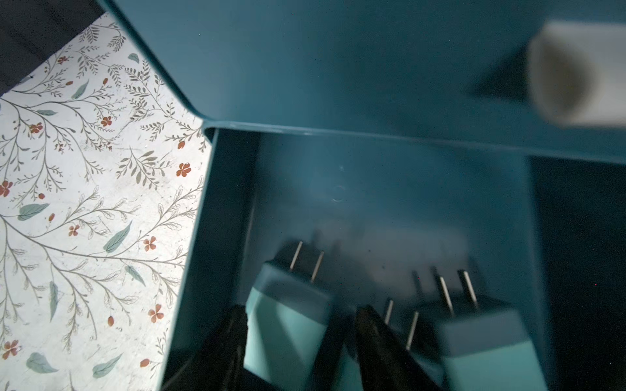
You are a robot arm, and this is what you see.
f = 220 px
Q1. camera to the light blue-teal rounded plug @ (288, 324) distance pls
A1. 100 mm

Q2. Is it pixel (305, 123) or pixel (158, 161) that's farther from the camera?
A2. pixel (158, 161)

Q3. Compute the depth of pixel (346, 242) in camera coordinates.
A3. 135 mm

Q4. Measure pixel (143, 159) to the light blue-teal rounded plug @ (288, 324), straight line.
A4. 253 mm

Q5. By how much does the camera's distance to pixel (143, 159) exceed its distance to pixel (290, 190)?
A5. 110 mm

